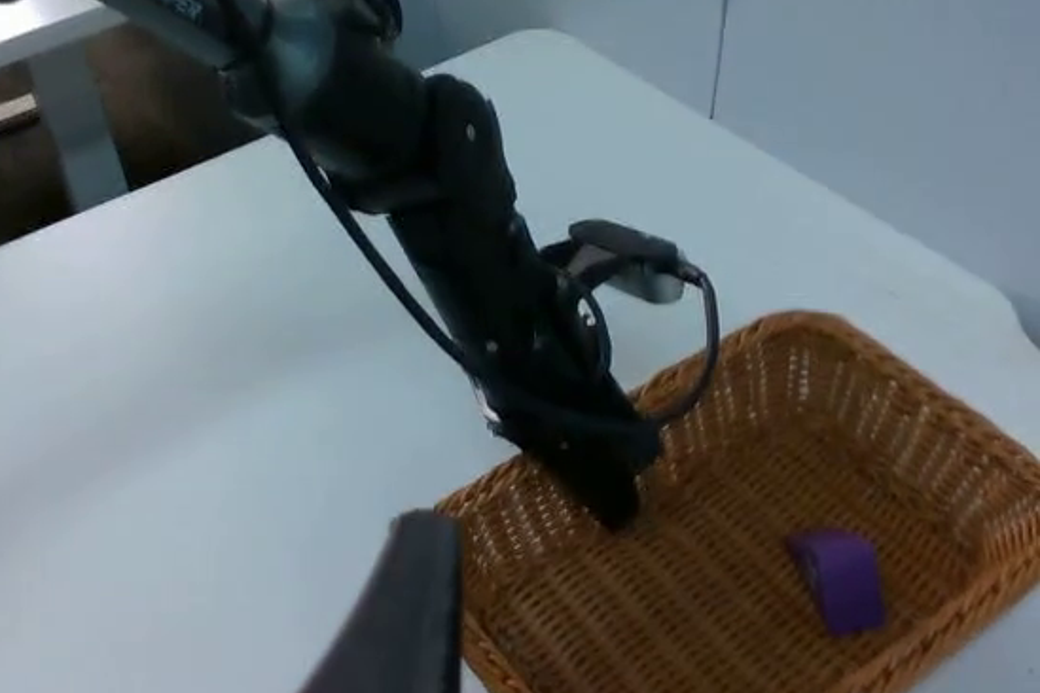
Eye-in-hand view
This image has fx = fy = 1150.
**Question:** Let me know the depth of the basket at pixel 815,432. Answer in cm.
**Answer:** 68.6 centimeters.

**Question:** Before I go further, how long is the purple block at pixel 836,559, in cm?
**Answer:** 5.1 centimeters.

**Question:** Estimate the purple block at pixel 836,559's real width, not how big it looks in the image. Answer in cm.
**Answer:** 3.4 centimeters.

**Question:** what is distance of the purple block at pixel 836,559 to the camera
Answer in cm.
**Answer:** 58.9 centimeters.

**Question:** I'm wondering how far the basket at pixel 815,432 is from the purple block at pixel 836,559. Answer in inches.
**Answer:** 4.4 inches.

